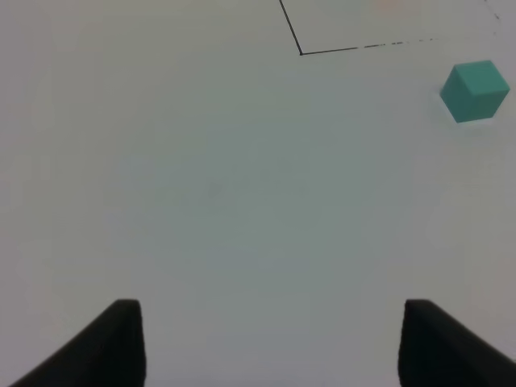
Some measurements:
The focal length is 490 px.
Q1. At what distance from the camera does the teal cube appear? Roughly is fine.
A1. approx. 46 cm

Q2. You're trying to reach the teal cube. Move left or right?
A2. right

